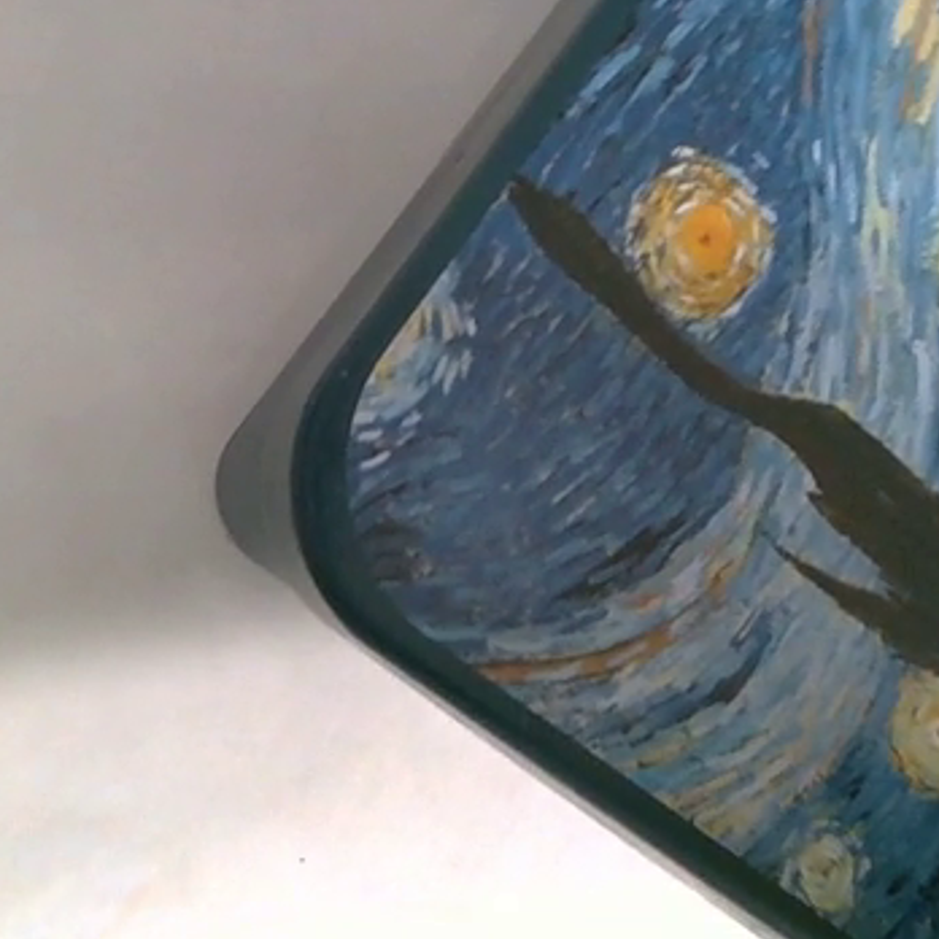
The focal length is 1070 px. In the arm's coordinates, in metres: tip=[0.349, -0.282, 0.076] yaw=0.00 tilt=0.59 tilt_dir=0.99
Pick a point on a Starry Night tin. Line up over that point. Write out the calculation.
Starry Night tin: at (802, 424)
Going straight down, the gripper lands at: (323, 758)
Error right in the picture ≈ 0.033 m
Error up in the picture ≈ 0.040 m
Picture right, in the arm's axes = (cos(yaw), sin(yaw)) = (cos(0.00), sin(0.00)) = (1.000, 0.000)
Picture up, in the arm's axes = (-sin(yaw), cos(yaw)) = (0.000, 1.000)
Move = error right × picture right + error up × picture up = 0.033 × (1.000, 0.000) + 0.040 × (0.000, 1.000) = (0.033, 0.040) m
New position = tip + move = (0.349, -0.282) + (0.033, 0.040) = (0.382, -0.242) m
Length of the move = √(0.033² + 0.040²) = 0.052 m
Lined up before the move (within 0.02 m)? 0.052 ≥ 0.02, so no
